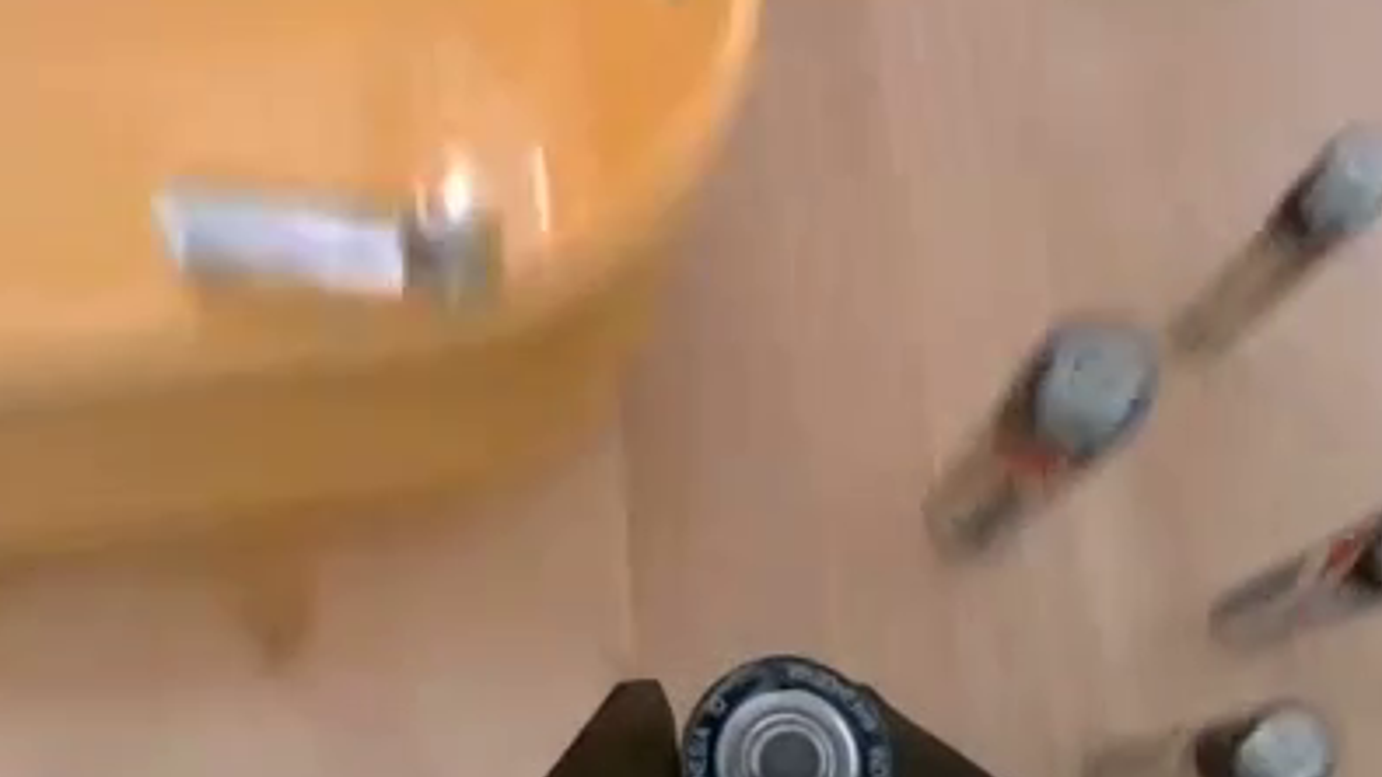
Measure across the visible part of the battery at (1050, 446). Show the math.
Physical size ~ 1.2 cm
Edges: (998, 404), (1082, 472)
Apparent size = sqrt((1082 - 998)**2 + (472 - 404)**2) = 108 px
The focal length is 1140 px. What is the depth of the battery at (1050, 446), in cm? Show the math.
Distance from the camera = focal length * physical size / apparent size = 1140 * 1.2 / 108 = 12.7 cm
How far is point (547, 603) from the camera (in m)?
0.167
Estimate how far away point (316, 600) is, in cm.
16.6
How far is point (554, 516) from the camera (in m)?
0.171
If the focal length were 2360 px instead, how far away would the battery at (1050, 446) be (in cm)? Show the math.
Distance from the camera = focal length * physical size / apparent size = 2360 * 1.2 / 108 = 26.2 cm
